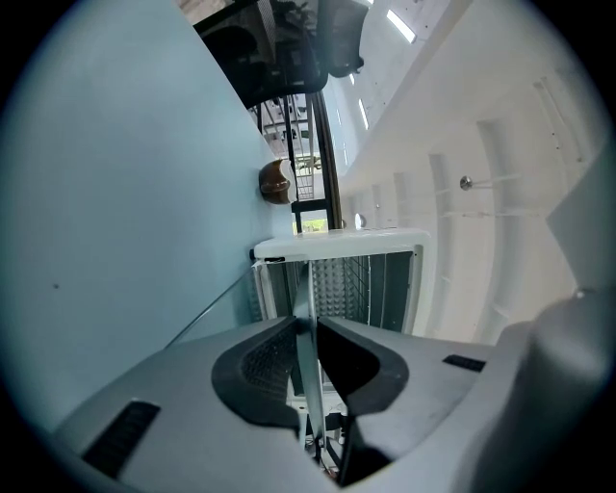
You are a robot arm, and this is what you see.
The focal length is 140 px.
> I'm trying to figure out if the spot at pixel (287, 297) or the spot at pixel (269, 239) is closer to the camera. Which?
The spot at pixel (287, 297)
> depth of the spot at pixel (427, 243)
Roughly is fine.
18 cm
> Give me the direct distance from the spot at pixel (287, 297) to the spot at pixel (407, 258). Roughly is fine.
22 cm
